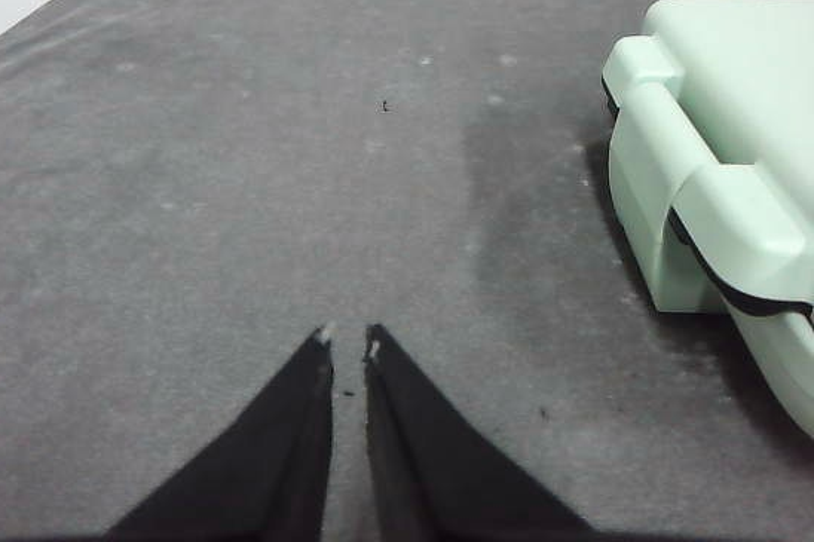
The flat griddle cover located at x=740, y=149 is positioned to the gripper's right.
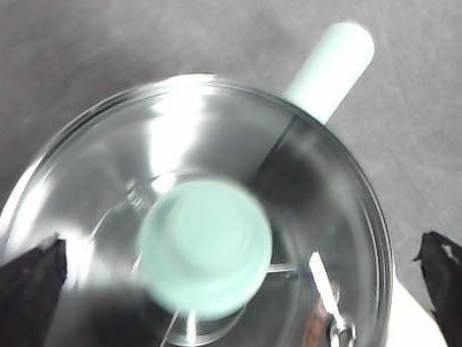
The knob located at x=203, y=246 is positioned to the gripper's left.
